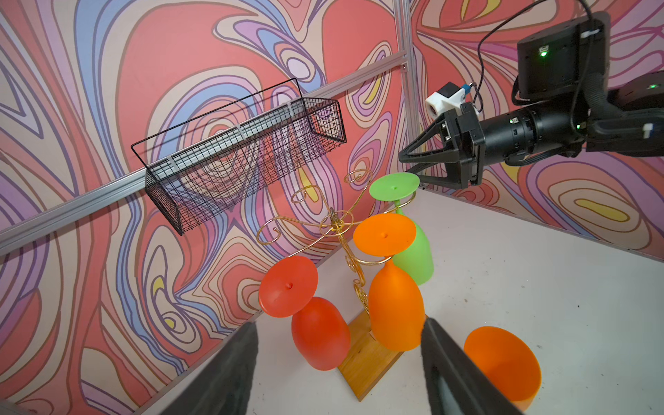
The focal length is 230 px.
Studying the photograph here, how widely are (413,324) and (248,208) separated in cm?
48.0

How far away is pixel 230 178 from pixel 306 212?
249mm

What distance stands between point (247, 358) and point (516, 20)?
759mm

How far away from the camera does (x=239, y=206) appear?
0.611m

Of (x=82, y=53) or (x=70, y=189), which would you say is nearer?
(x=82, y=53)

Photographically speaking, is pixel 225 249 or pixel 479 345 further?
pixel 225 249

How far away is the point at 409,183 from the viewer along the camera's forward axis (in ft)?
1.124

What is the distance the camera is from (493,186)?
30.00 inches

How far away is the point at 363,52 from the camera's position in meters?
0.696

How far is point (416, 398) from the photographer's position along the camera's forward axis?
426 mm

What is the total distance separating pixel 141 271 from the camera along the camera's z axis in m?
0.518

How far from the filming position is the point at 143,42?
0.431m

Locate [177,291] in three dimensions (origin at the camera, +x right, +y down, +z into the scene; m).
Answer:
(-0.384, 0.203, 0.572)

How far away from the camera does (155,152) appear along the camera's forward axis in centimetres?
48.1

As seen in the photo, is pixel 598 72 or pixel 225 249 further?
pixel 225 249

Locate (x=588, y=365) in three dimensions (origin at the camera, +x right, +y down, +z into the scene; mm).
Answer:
(437, 259, 395)

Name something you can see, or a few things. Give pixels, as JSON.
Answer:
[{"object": "wine glass rack", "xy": [344, 245]}]

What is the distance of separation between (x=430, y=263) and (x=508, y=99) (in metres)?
0.503
